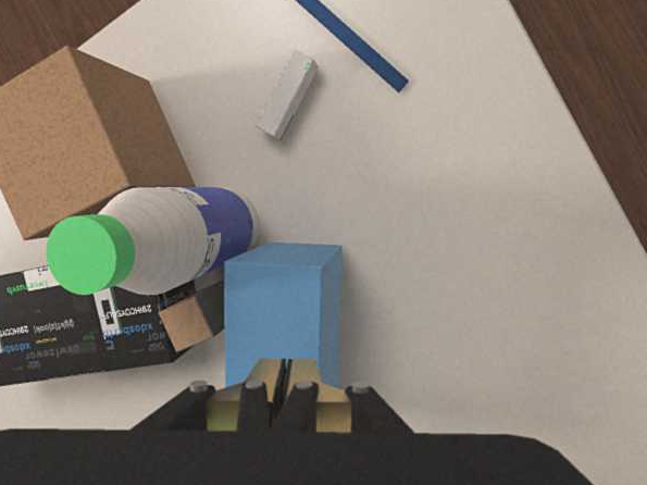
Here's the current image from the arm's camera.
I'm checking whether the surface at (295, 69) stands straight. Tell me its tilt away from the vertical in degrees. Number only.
90

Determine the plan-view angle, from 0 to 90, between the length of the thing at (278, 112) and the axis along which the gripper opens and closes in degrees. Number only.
61

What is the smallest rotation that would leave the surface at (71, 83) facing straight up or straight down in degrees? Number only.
0

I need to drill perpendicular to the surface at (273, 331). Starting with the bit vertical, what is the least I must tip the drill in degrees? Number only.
0

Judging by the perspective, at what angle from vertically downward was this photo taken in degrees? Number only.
11

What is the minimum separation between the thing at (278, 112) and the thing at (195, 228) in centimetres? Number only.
4.4

